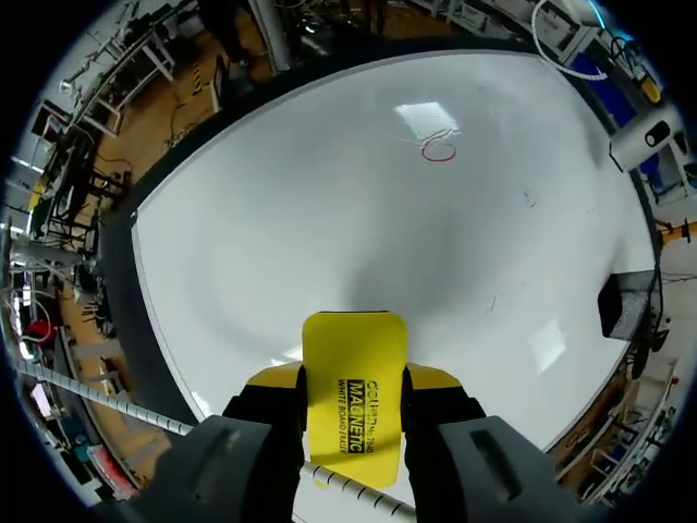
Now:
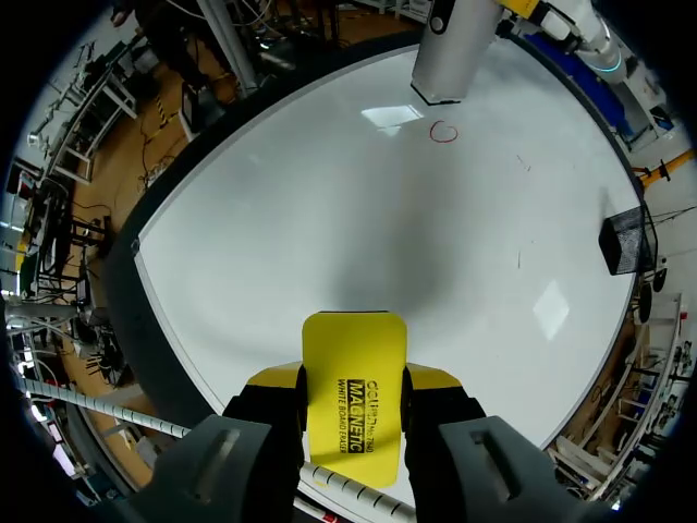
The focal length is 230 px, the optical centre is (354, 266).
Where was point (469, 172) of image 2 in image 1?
[463, 200]
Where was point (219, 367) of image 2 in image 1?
[184, 346]
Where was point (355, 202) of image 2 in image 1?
[326, 216]
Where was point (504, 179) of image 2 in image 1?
[504, 213]
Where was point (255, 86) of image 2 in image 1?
[288, 69]
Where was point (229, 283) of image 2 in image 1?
[201, 274]
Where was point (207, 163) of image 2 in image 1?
[203, 153]
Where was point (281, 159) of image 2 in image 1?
[266, 160]
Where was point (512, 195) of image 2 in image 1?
[508, 233]
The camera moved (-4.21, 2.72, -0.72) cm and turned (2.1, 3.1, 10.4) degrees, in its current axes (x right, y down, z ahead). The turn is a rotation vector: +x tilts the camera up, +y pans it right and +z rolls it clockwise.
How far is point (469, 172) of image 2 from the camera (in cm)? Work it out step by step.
In image 1: (463, 200)
Lens distortion: too large to triangulate
Depth by eye ≈ 20.1 cm
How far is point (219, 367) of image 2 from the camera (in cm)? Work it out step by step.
In image 1: (184, 346)
Lens distortion: too large to triangulate
Depth by eye ≈ 18.3 cm
